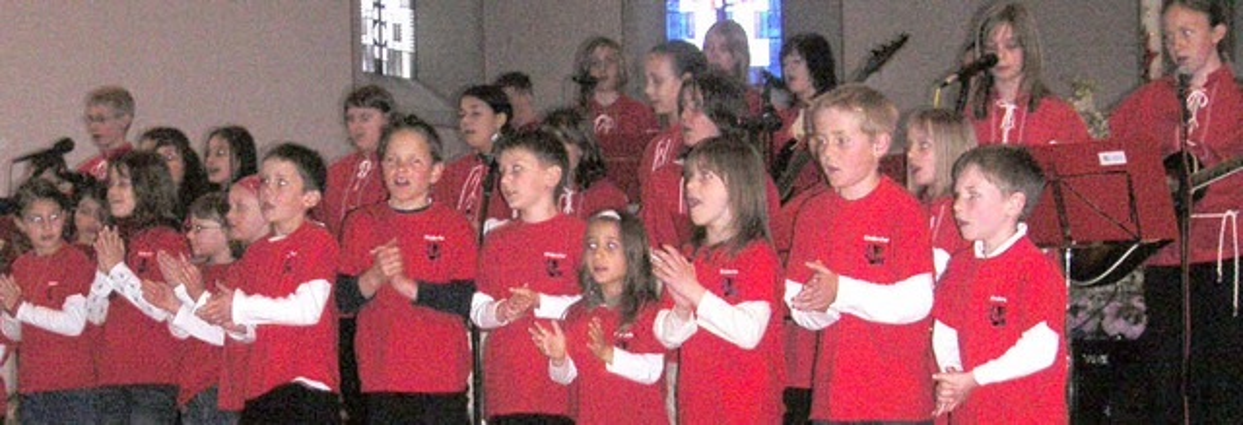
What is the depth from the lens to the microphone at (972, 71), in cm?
509.0
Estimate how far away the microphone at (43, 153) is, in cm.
697.1
